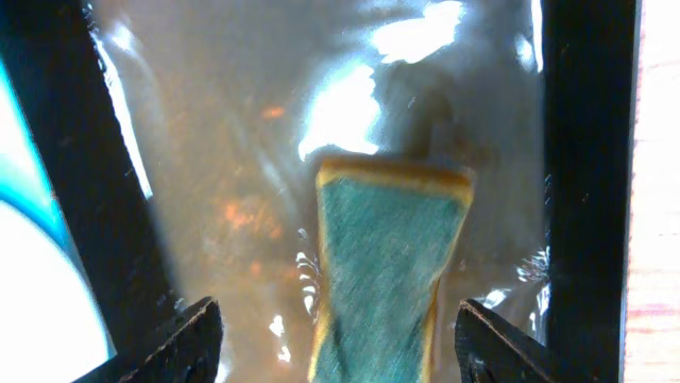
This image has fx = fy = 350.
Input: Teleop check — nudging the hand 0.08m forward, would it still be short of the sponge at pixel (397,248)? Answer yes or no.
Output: No
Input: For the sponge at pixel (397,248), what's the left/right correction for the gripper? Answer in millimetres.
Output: Right: 23mm
